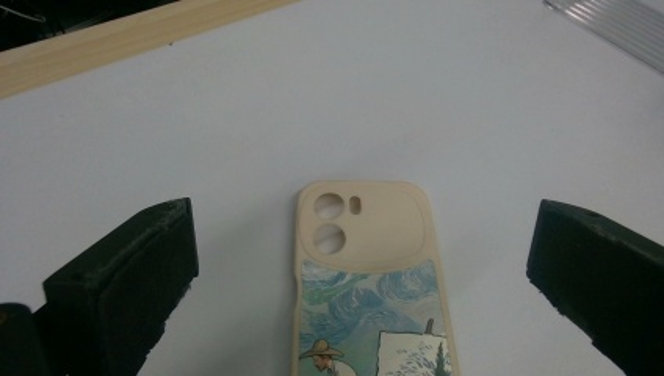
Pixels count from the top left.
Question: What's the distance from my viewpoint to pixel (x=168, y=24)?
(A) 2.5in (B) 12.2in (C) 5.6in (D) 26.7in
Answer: B

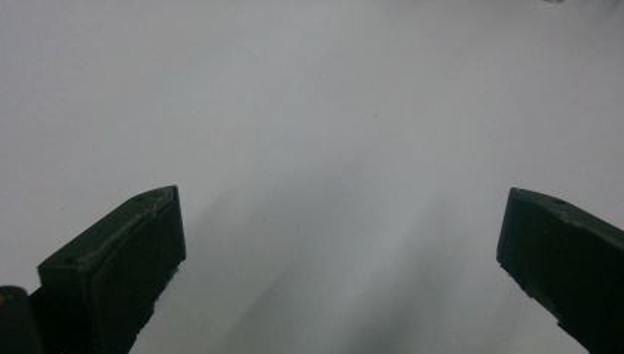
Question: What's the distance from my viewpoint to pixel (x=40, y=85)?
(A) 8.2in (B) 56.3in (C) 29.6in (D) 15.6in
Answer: A

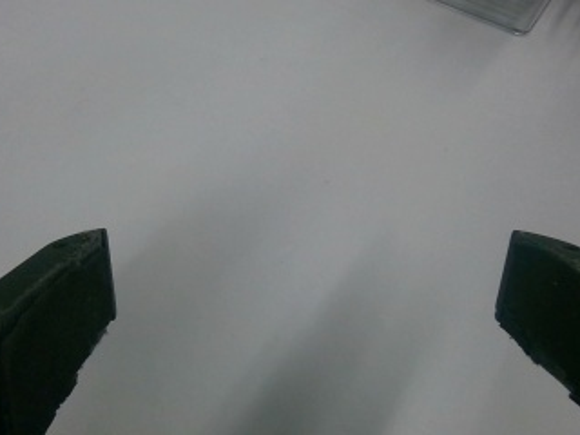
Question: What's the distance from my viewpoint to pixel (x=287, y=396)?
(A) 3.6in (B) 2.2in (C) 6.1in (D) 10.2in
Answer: C

